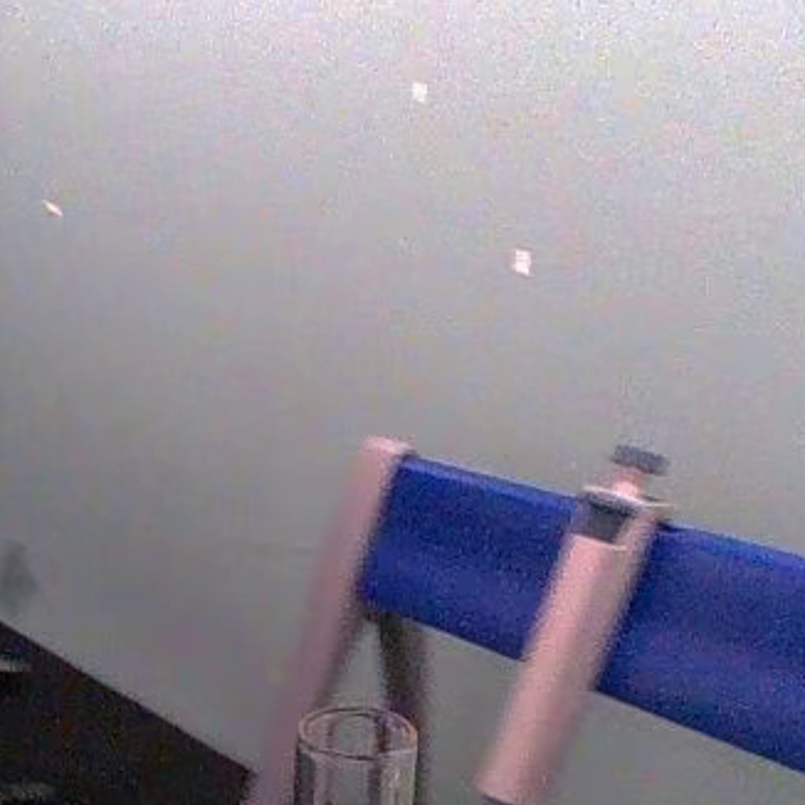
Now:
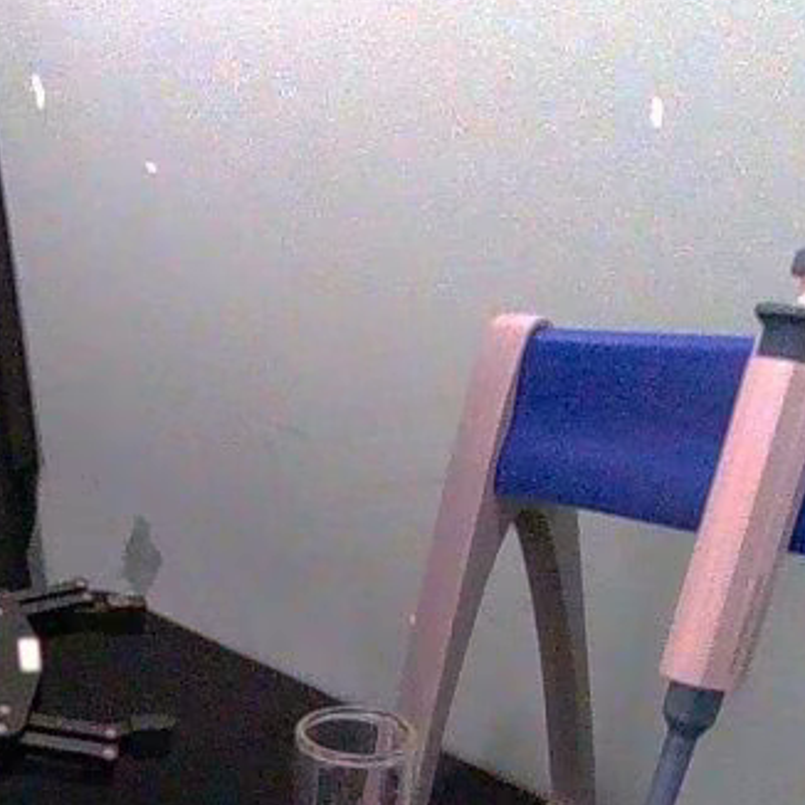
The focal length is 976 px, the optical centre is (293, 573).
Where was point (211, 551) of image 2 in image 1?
[84, 590]
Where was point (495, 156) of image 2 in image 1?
[378, 273]
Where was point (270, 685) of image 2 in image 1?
[142, 723]
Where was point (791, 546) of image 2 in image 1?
[597, 688]
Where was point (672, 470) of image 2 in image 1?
[506, 606]
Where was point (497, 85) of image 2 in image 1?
[385, 211]
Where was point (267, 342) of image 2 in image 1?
[155, 401]
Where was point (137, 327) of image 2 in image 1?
[26, 364]
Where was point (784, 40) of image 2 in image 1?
[627, 228]
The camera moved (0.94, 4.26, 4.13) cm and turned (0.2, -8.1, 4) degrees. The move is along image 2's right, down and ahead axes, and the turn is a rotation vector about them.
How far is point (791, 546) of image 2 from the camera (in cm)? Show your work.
Same point in image 1: (597, 688)
Lens distortion: small
Without the rotation = (597, 688) rotated by (-0.2, 8.1, -4) degrees = (765, 670)
Disparity in y = 670 - 546 = 124 px
Pixels from centre = 670 - 573 = 97 px
Depth = (focal length * move down - pixels from centre * move ahead) / disparity = (976 * 4.26 - 97 * 4.13) / 124 = (4157.76 - 400.61) / 124 = 3757.15 / 124 = 30.3 cm
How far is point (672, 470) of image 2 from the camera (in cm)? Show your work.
Same point in image 1: (506, 606)
Lens distortion: small
Without the rotation = (506, 606) rotated by (-0.2, 8.1, -4) degrees = (658, 590)
Disparity in y = 590 - 470 = 120 px
Pixels from centre = 590 - 573 = 17 px
Depth = (focal length * move down - pixels from centre * move ahead) / disparity = (976 * 4.26 - 17 * 4.13) / 120 = (4157.76 - 70.21) / 120 = 4087.55 / 120 = 34.1 cm
